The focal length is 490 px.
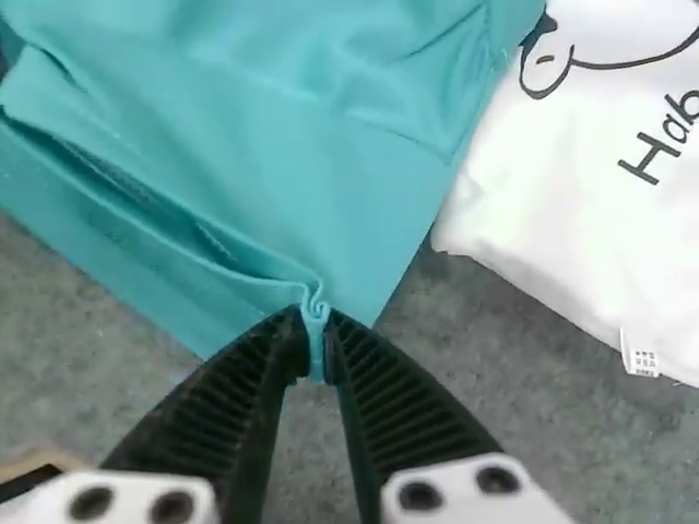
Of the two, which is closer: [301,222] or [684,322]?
[301,222]

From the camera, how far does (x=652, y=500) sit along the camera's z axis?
0.818 ft

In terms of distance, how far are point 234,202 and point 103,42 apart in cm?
6.4

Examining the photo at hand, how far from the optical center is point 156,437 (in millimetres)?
87

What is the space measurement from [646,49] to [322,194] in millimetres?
146

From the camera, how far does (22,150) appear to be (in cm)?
15.3

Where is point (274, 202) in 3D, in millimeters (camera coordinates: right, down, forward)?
(-24, -18, 170)

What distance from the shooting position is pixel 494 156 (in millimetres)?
189

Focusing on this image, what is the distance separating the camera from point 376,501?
78 millimetres

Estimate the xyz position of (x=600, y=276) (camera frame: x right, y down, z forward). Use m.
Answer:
(0.101, 0.008, 0.196)

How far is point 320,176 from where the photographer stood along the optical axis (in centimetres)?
17.3

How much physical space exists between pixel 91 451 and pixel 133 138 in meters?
0.109

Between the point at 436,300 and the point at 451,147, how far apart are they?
0.208 ft

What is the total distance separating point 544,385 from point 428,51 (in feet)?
0.499

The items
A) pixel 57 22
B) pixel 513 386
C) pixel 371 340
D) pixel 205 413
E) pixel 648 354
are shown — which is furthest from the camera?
pixel 513 386

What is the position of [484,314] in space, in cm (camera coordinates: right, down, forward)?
(6.0, 2.5, 21.3)

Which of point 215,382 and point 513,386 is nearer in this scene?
point 215,382

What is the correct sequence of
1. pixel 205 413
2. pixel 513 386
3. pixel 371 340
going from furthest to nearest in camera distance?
pixel 513 386
pixel 371 340
pixel 205 413

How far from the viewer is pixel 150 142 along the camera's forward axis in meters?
0.163

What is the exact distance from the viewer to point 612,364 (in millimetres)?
234

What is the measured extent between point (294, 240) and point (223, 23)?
7.6cm

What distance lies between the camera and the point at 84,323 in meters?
0.170

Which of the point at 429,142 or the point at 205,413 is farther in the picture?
the point at 429,142
